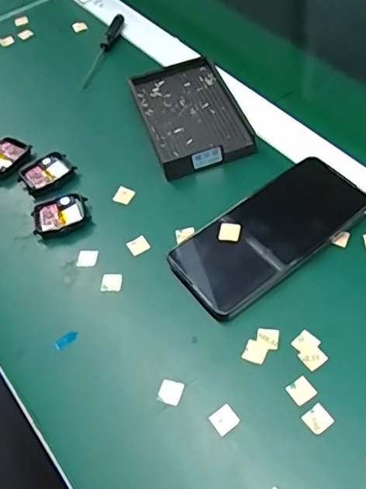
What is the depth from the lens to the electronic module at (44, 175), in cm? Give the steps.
Edges: (25, 188), (68, 161)
Physical span across the view ≈ 4.8 cm
Apparent span = √((68 − 25)² + (188 − 161)²) = 51 px
Focal length ≈ 520 px
Depth = focal length × physical span ÷ apparent span = 520 × 4.8 ÷ 51 = 48.9 cm
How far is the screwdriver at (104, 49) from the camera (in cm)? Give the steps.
Edges: (121, 14), (83, 89)
Physical span across the view ≈ 9.7 cm
Apparent span = √((121 − 83)² + (89 − 14)²) = 84 px
Depth = focal length × physical span ÷ apparent span = 520 × 9.7 ÷ 84 = 60.0 cm
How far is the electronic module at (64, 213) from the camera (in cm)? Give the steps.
Edges: (33, 222), (87, 208)
Physical span across the view ≈ 4.9 cm
Apparent span = √((87 − 33)² + (222 − 208)²) = 56 px
Depth = focal length × physical span ÷ apparent span = 520 × 4.9 ÷ 56 = 45.5 cm
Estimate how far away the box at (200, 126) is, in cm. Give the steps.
Edges: (174, 64), (213, 166)
Physical span across the view ≈ 10.9 cm
Apparent span = √((213 − 174)² + (166 − 64)²) = 109 px
Depth = focal length × physical span ÷ apparent span = 520 × 10.9 ÷ 109 = 52.0 cm
